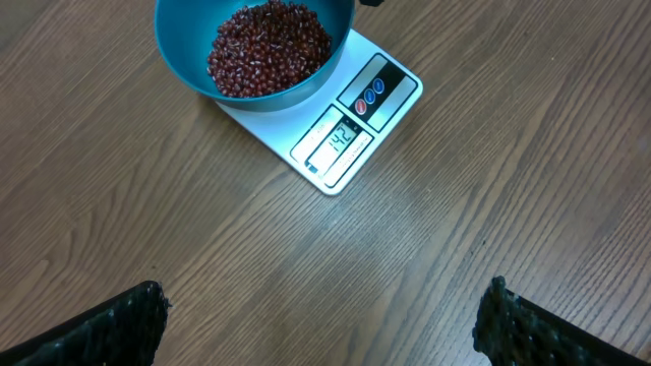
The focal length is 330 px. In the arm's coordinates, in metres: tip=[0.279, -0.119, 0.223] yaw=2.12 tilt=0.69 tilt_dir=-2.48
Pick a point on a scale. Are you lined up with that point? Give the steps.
Scale: pixel (351, 122)
Where the gripper would land, going straight down: (346, 272)
Offset right in the image ~ 0.007 m
Offset up in the image ~ 0.145 m
Image right, in the arm's axes = (cos(yaw), sin(yaw)) = (cos(2.12), sin(2.12)) = (-0.522, 0.853)
Image up, in the arm's axes = (-sin(yaw), cos(yaw)) = (-0.853, -0.522)
Move = offset right * image right + offset up * image up = 0.007 * (-0.522, 0.853) + 0.145 * (-0.853, -0.522) = (-0.127, -0.070) m
Target = tip + move = (0.279, -0.119) + (-0.127, -0.070) = (0.152, -0.189) m
Distance to move = sqrt((-0.127)**2 + (-0.070)**2) = 0.145 m
Lined up (within 0.02 m)? 0.145 >= 0.02, so no
